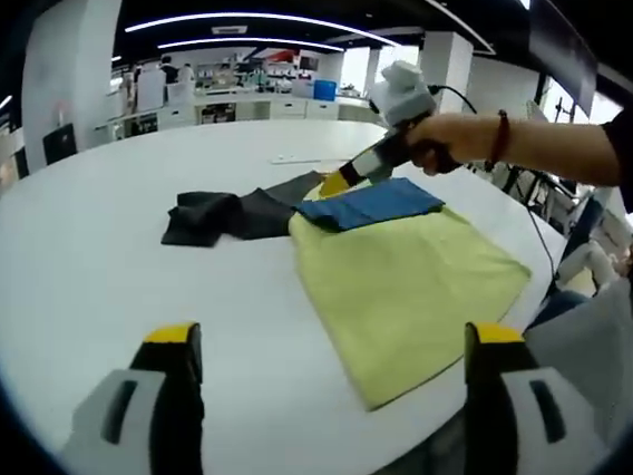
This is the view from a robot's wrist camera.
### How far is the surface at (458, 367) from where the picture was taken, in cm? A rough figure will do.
18 cm.

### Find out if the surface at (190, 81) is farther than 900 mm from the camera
Yes.

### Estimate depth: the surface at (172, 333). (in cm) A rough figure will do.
9 cm.

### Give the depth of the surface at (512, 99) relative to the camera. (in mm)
2804 mm.

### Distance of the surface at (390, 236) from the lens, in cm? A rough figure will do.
35 cm.

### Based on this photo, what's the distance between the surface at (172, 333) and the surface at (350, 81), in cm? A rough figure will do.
715 cm.

